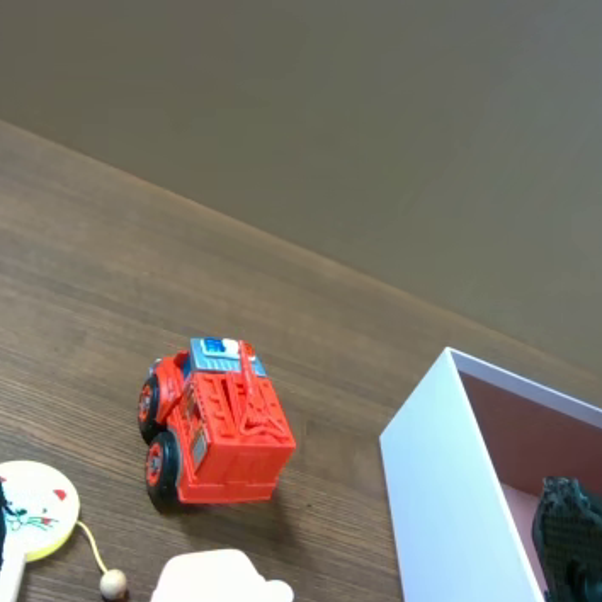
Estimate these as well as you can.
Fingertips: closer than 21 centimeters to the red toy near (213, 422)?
yes
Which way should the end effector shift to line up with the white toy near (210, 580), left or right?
The white toy near (210, 580)? left.
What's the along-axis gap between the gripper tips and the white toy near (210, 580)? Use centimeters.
I'd say 7.9 centimeters.
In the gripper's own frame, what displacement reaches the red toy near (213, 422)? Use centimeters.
The gripper should go 2.8 centimeters left, 8.9 centimeters down and 13.7 centimeters forward.
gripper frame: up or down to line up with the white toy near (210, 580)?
The gripper should go down.
